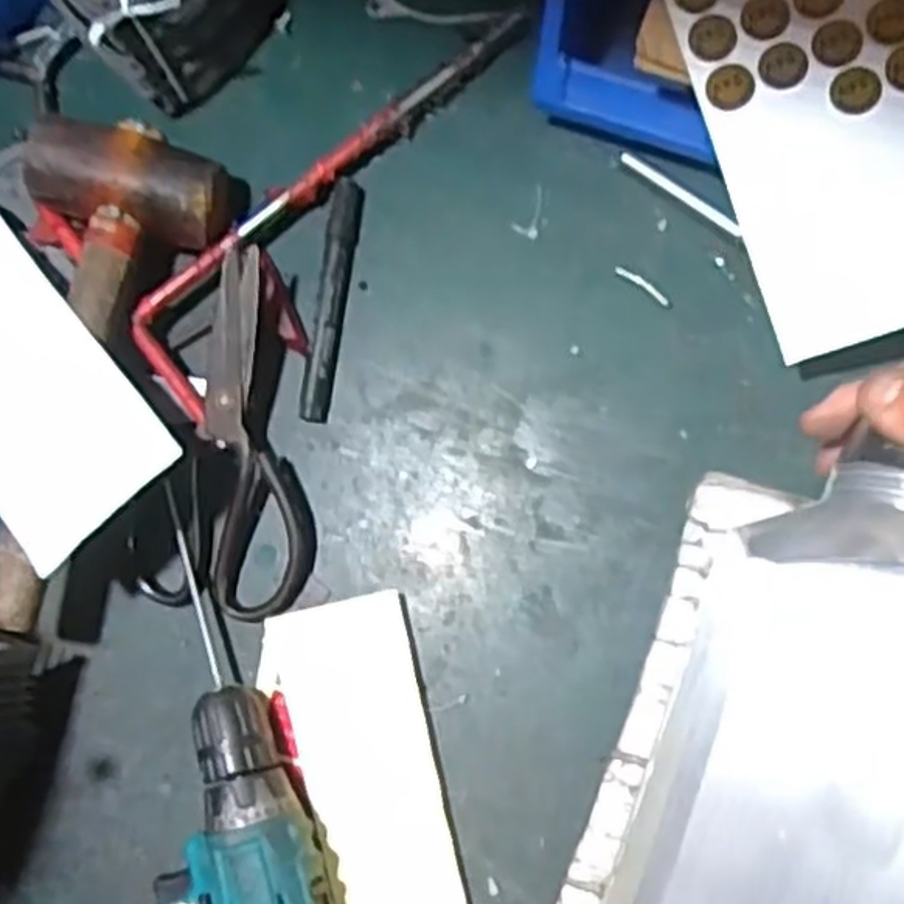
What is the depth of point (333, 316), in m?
0.528
